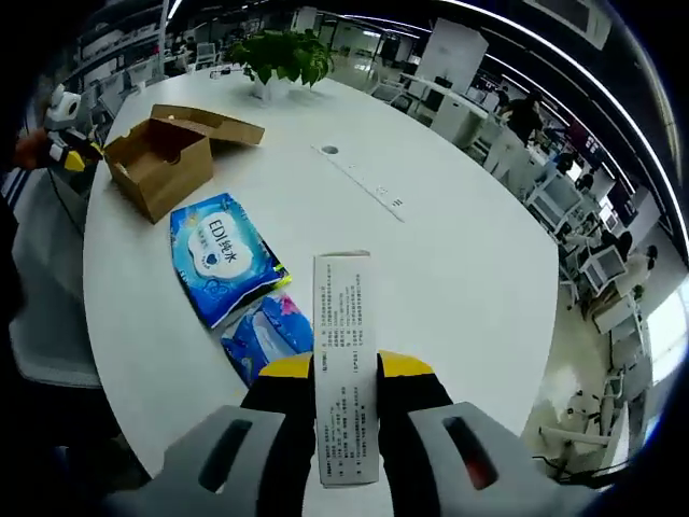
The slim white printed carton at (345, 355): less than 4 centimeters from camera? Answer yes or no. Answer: no
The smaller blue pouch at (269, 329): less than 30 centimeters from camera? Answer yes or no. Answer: yes
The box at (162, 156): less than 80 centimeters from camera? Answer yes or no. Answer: yes
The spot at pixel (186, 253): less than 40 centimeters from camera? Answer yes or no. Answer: yes
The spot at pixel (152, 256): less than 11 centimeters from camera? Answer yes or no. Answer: no
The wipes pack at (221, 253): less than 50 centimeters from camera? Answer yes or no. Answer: yes
